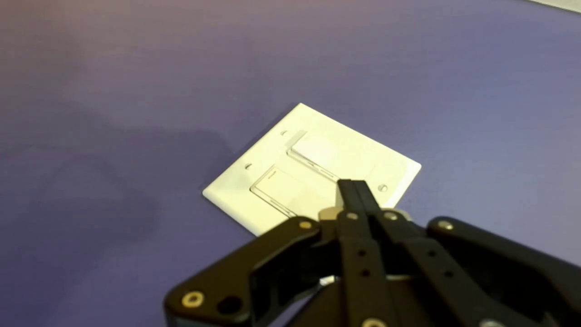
> Is the light switch at <306, 166> nearer than 130 millimeters to the camera or not?
no
> Range to point <361, 295> (mm)? Tell me briefly.
78 millimeters or so.
